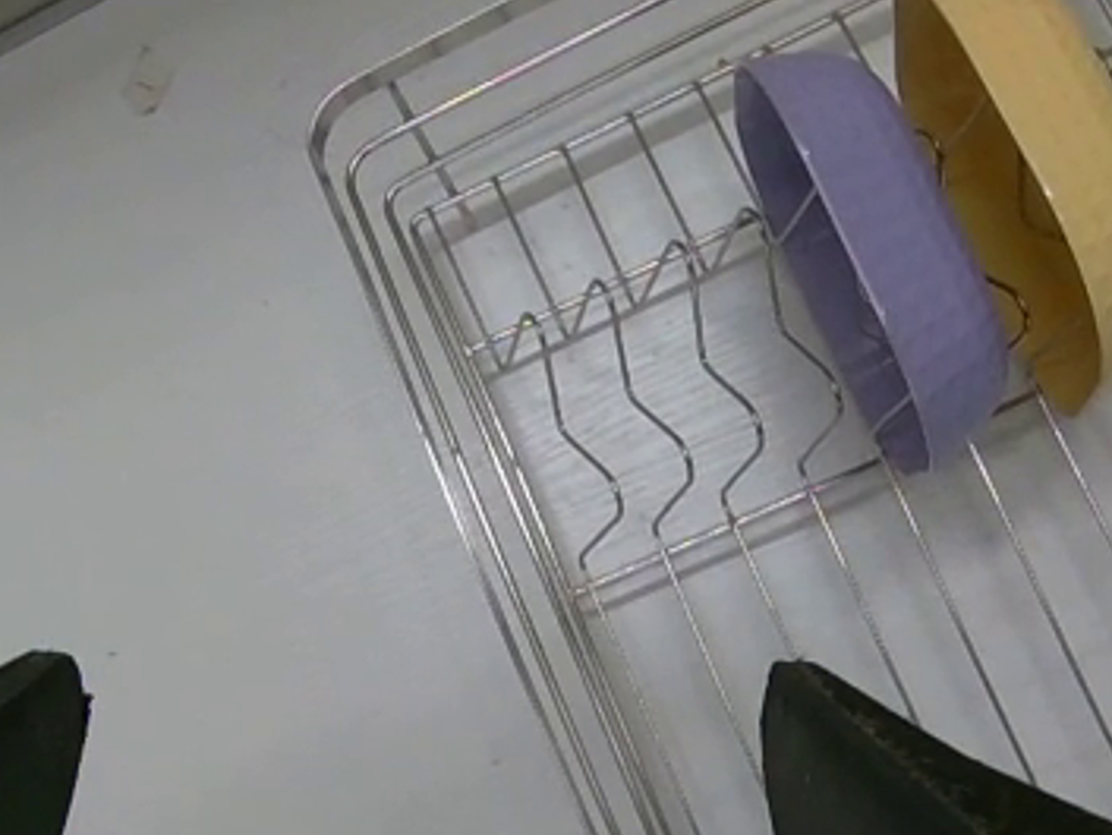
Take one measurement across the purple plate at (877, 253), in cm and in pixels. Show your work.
True size ≈ 12.6 cm
Opposite edges: (780, 55), (964, 441)
Size in pixels = √((964 − 780)² + (441 − 55)²) = 428 px
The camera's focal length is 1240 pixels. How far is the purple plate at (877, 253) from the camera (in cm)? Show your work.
Depth = focal length × true size ÷ size in pixels = 1240 × 12.6 ÷ 428 = 36.5 cm
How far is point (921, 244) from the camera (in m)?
0.344
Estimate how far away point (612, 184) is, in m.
0.523
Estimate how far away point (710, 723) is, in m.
0.492
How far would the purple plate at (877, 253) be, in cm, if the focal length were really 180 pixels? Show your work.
Depth = focal length × true size ÷ size in pixels = 180 × 12.6 ÷ 428 = 5.3 cm
